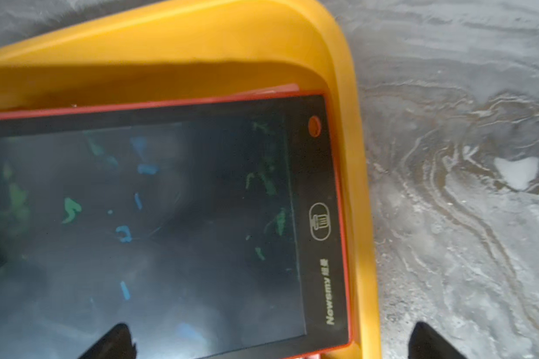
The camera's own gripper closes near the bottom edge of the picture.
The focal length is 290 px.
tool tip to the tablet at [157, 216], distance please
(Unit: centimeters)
7.1 cm.

